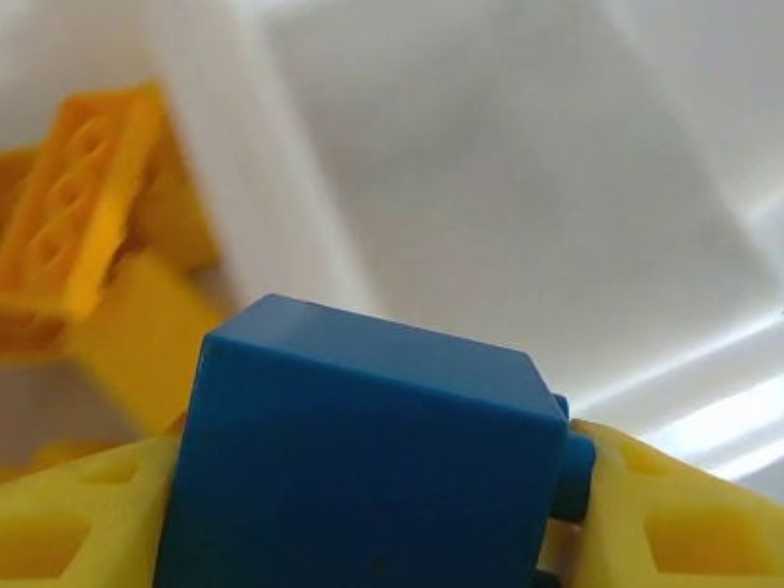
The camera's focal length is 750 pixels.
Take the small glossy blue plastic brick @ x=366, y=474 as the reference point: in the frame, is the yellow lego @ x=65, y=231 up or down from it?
Up.

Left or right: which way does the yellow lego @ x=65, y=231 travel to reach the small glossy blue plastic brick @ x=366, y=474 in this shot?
Right.

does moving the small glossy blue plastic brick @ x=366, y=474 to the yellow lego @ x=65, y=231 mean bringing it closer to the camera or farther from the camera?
Farther.

